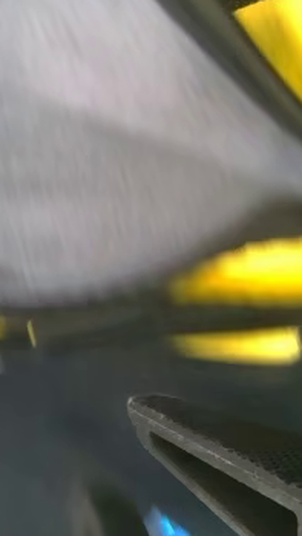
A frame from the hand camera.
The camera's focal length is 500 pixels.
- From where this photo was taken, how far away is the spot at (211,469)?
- Depth: 9.9 centimeters.
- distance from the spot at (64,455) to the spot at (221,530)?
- The distance is about 7.8 centimeters.
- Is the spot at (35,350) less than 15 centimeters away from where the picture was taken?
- Nope
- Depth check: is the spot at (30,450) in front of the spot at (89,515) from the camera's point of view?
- Nope
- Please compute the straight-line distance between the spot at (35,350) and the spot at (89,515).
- I'd say 11.9 centimeters.
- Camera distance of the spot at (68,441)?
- It's roughly 22.4 centimeters from the lens.
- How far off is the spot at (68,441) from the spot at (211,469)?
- approx 14.0 centimeters
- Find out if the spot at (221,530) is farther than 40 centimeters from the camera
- Nope
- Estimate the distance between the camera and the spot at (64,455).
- Approximately 22.7 centimeters.
